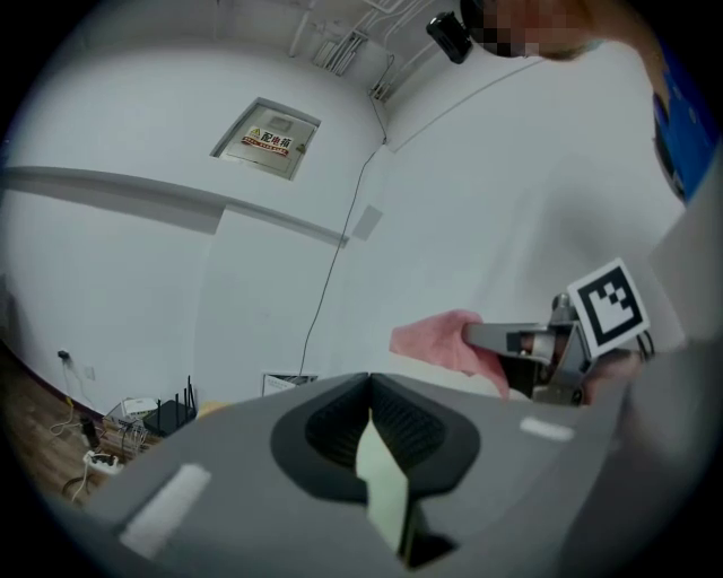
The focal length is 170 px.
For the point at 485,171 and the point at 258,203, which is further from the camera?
the point at 258,203

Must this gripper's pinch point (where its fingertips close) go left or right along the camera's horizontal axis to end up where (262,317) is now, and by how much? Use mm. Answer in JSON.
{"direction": "left", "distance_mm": 485}

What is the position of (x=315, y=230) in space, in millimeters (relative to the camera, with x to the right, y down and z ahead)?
(-255, -307, 863)

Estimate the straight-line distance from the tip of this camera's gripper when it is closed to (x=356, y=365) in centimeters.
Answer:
75.2

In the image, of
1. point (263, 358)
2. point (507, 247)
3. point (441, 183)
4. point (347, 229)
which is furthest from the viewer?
point (347, 229)

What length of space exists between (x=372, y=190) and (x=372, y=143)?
0.49 m

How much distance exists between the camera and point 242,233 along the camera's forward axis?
67.7cm

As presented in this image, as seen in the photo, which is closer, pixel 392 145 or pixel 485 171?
pixel 485 171

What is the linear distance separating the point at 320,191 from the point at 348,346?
848 millimetres

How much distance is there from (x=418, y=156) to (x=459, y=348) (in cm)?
94.6

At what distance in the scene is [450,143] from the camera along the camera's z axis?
1.864 ft

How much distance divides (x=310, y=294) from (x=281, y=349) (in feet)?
1.03

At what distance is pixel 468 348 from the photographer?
187 millimetres

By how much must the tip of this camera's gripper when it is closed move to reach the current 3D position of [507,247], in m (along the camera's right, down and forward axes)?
(0.371, -0.161, 0.254)

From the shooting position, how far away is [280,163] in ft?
2.45

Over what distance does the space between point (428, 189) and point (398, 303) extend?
0.50 m

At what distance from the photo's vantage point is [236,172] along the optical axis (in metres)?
0.60

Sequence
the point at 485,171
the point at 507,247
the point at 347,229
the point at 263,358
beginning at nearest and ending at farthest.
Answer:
the point at 507,247 → the point at 485,171 → the point at 263,358 → the point at 347,229

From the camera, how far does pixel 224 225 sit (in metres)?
0.63

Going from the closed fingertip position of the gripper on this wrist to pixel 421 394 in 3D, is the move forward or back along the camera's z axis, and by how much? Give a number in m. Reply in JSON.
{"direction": "back", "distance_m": 0.036}

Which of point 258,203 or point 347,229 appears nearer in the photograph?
point 258,203

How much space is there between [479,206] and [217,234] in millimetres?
1046

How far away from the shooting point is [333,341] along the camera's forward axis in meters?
0.87

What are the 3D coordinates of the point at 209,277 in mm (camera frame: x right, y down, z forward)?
(-684, -50, 603)

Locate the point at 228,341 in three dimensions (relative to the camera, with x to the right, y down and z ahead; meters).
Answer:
(-0.618, 0.244, 0.642)

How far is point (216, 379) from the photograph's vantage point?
595 mm

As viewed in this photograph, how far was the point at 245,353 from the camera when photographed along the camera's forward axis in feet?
2.23
